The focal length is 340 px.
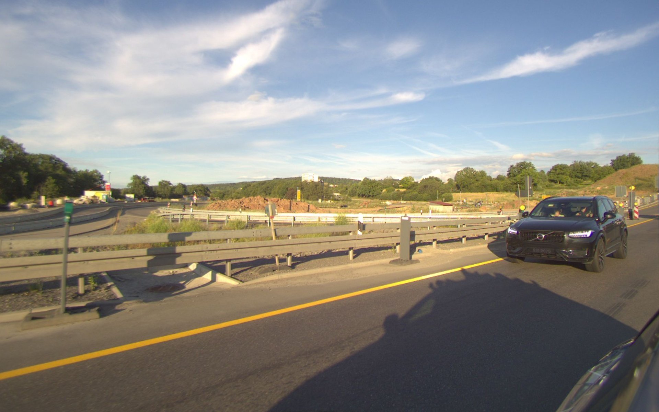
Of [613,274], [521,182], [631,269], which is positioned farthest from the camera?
[521,182]

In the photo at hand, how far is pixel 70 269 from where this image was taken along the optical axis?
5087 mm

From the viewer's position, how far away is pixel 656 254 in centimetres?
1001

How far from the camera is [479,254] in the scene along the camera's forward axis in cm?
1017

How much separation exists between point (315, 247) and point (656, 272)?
7557 mm

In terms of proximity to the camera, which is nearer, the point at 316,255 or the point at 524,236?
the point at 524,236

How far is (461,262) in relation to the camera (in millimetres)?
8870

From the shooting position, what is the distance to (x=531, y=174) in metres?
24.2

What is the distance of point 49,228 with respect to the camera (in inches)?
826

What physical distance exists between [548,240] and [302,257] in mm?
6021

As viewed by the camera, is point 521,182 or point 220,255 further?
point 521,182

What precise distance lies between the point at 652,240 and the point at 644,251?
432cm

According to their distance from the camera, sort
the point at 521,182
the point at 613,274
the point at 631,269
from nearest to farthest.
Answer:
1. the point at 613,274
2. the point at 631,269
3. the point at 521,182

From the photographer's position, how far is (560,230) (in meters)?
7.77

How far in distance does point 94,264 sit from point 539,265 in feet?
30.5

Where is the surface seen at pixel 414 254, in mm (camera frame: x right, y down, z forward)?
(2481, 1420, 9514)

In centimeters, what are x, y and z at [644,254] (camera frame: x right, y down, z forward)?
(941, 150, 1004)

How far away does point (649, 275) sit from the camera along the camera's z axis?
7217 mm

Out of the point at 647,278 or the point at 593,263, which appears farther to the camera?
the point at 593,263

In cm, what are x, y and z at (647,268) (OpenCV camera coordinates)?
(759, 150, 801)

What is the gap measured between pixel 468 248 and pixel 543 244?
3412 millimetres

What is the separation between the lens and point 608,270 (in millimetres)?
7749

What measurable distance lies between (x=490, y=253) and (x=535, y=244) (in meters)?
2.02
